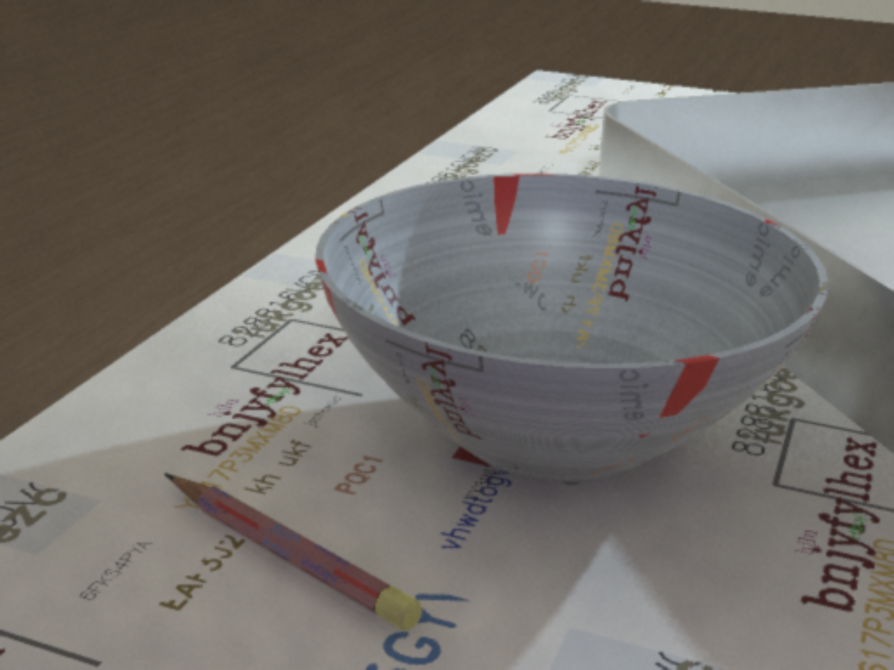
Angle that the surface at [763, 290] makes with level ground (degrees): 61 deg
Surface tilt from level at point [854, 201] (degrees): 0 deg
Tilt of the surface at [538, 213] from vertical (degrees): 25 deg
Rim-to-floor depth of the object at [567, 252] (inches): 2.8 in
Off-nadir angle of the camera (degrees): 64 deg
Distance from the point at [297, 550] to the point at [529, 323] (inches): 6.5 in
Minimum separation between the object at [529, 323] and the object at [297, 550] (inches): 2.2 in
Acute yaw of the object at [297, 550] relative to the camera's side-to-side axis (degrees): 40 deg
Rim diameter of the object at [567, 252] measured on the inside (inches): 6.8 in
